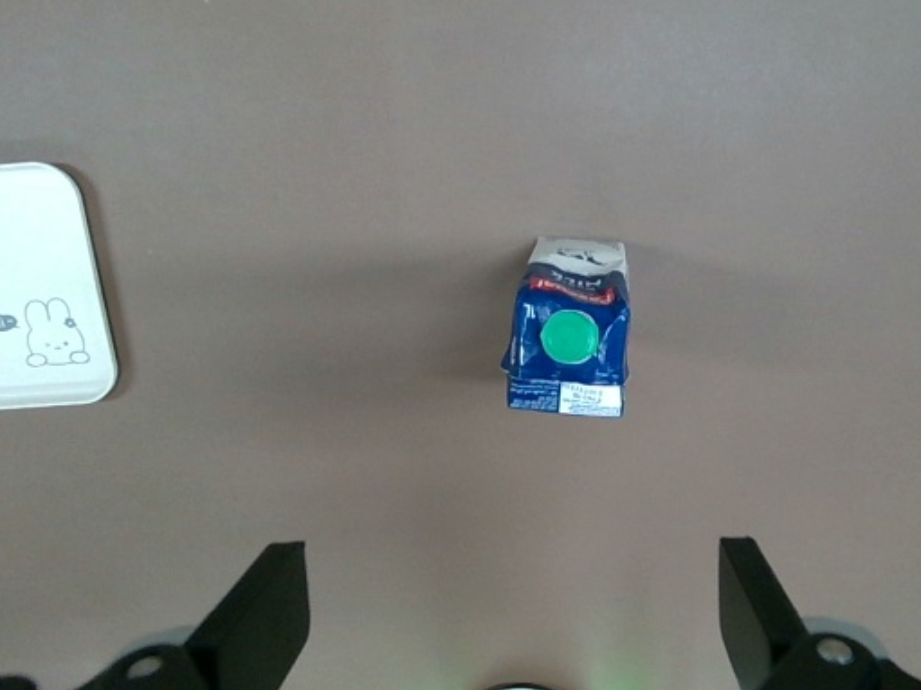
[request] Estimate how far from the lens the milk at (568, 337) is. Measure in millimeters. No need to be exact. Spell it out.
[reply] four hundred eleven millimetres
[request] Would a move to the left bring the gripper in line with the milk at (568, 337)?
[reply] no
[request] What is the vertical displacement of the milk at (568, 337) from the gripper axis in the gripper's own frame? Measure in millimeters. No need to be exact. Spell it out.
[reply] up: seven millimetres
